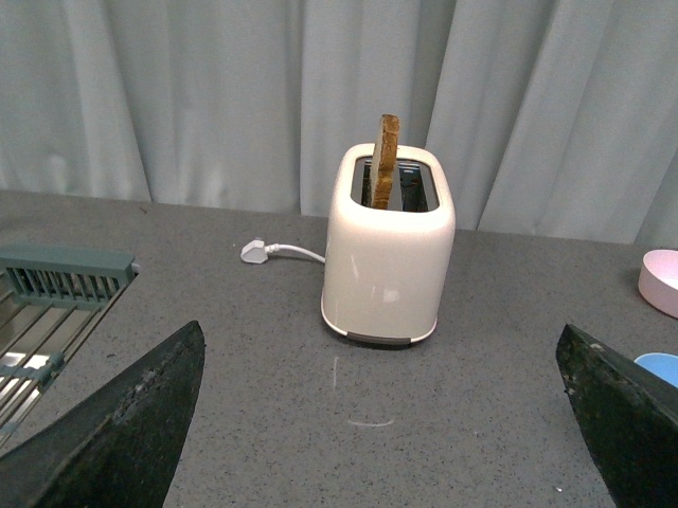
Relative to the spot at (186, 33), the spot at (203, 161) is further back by 12cm.
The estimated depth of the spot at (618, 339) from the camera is 52cm.
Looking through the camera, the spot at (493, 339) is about 51cm away.
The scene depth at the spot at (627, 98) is 58cm.
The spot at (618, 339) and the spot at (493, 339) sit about 16cm from each other.
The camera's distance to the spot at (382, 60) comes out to 59cm.
